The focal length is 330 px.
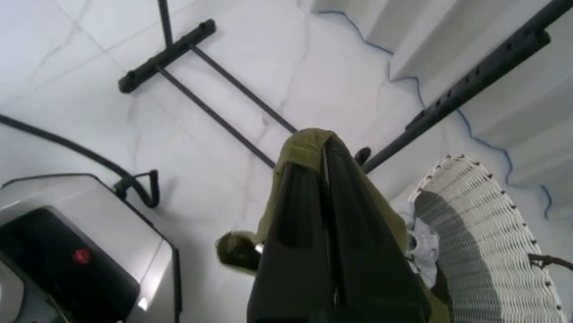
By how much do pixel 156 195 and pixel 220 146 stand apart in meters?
0.245

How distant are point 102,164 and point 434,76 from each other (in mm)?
1140

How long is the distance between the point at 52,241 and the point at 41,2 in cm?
92.2

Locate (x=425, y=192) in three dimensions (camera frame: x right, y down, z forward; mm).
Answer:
(342, 75, 808)

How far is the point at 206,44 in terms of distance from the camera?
3.864ft

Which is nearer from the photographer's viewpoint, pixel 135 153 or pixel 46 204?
pixel 46 204

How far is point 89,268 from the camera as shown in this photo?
62.9 cm

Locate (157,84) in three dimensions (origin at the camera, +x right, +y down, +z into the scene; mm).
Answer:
(-428, -256, 1082)

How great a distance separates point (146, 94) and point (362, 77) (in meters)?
0.785

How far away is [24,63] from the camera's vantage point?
100.4 cm

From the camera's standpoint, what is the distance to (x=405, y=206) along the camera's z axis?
0.585 metres

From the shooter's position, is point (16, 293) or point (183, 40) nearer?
point (16, 293)

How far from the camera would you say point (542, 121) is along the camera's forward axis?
3.487ft

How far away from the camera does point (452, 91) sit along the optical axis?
21.50 inches

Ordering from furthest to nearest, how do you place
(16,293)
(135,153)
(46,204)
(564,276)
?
1. (564,276)
2. (135,153)
3. (46,204)
4. (16,293)

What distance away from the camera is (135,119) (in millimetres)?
1024

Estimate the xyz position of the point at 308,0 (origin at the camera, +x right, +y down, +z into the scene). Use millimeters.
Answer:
(92, -667, 1349)

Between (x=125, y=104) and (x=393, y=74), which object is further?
(x=393, y=74)

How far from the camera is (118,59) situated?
1084 mm

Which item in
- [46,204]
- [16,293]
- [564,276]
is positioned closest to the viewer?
[16,293]

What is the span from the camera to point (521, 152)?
3.889ft

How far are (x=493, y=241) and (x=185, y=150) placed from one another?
2.802 feet

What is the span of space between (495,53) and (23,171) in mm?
1112
